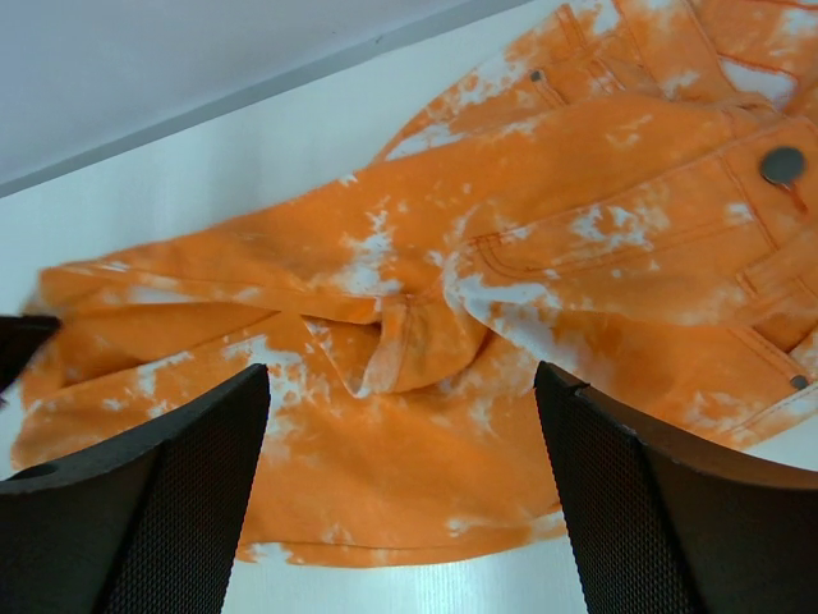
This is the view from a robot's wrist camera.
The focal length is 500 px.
[request] which way do i move the gripper sideways to line up with the orange cloth at (692, 312)?
[reply] right
[request] Given a maximum fingertip travel of 0.12 meters, is the small dark button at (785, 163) within reach of the gripper? True or false?
[reply] false
[request] Will the fingertips go beyond the orange cloth at (692, 312) if the gripper is pushed forward 0.2 meters? True or false?
[reply] true
[request] Is the orange cloth at (692, 312) down or up from the small dark button as it appears in the image?
[reply] down
